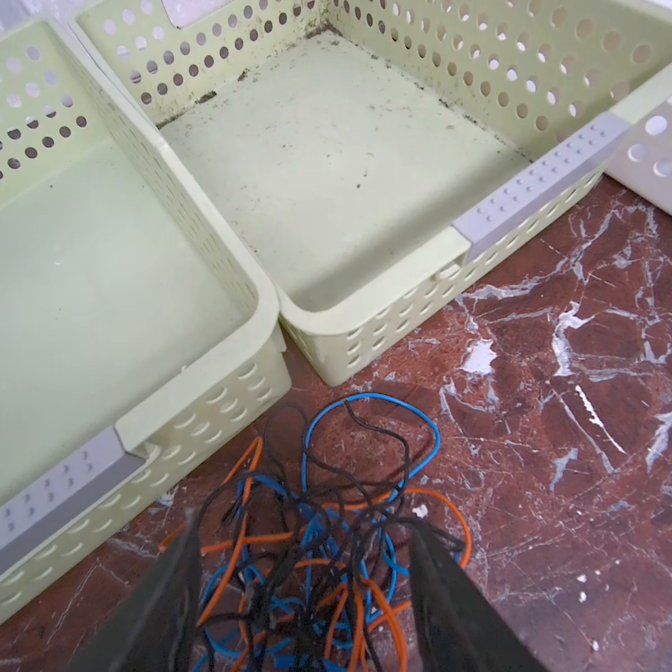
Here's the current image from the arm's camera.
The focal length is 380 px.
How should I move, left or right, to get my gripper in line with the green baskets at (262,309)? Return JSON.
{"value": "left"}
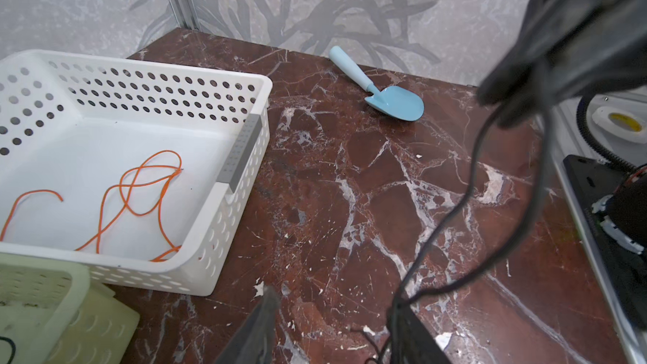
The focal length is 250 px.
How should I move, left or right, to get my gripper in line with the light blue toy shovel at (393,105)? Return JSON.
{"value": "right"}
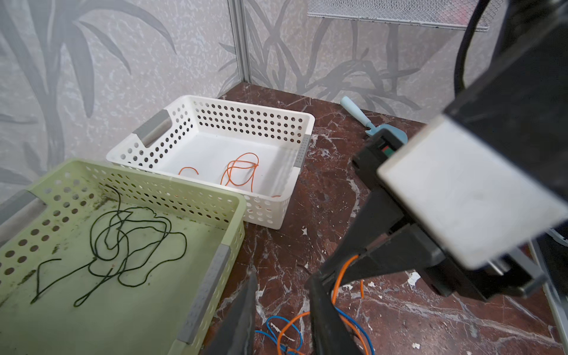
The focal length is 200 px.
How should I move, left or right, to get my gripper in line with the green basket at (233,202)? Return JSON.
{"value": "left"}
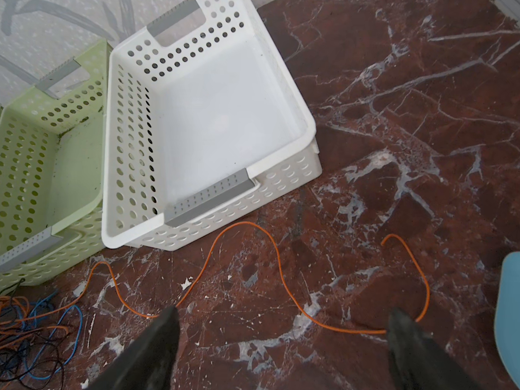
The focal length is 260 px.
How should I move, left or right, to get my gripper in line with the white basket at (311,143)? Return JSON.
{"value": "right"}
